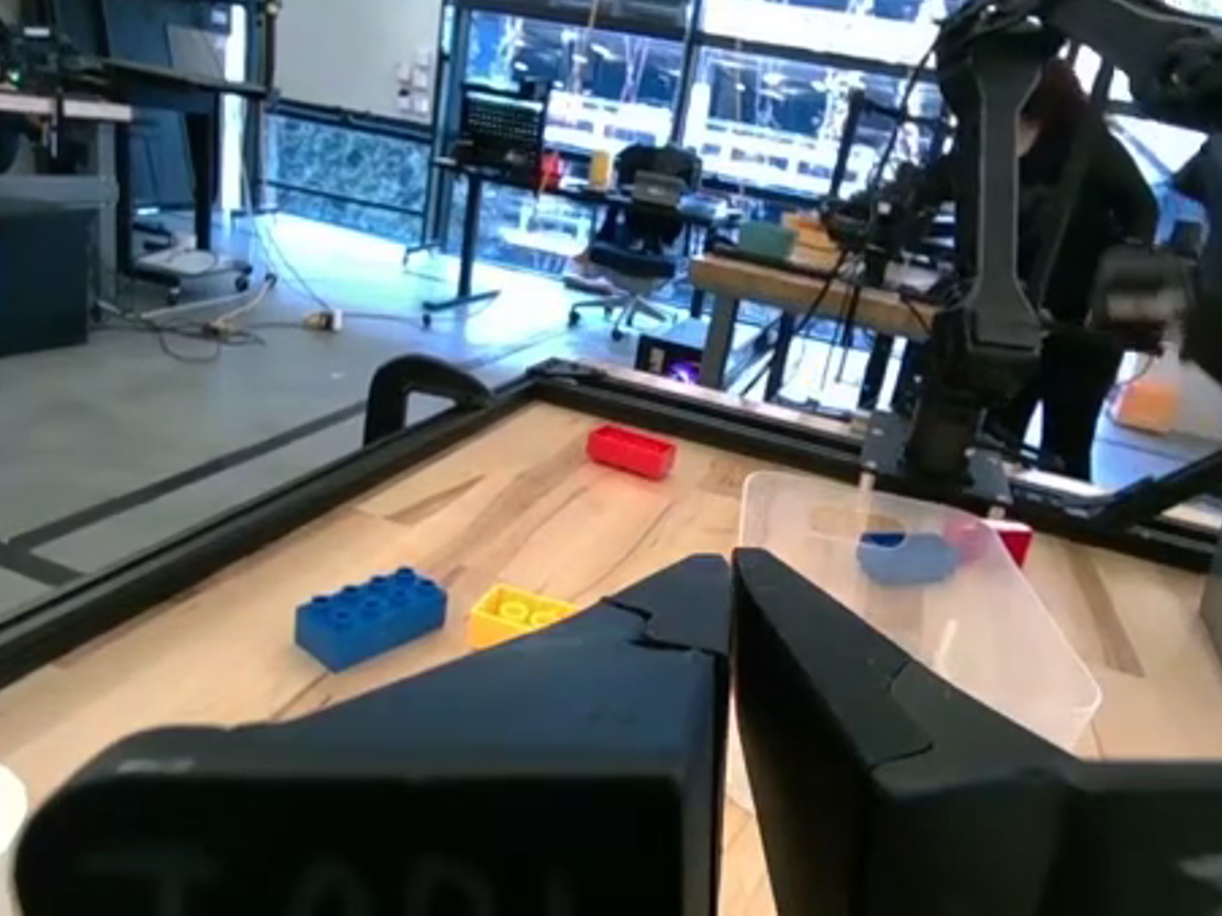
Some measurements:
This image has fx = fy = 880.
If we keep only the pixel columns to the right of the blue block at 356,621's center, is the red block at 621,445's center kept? Yes.
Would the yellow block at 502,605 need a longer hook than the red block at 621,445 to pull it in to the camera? No.
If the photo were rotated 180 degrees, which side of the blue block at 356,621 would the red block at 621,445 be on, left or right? Left.
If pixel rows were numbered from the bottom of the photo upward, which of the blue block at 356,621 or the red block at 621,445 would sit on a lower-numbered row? The blue block.
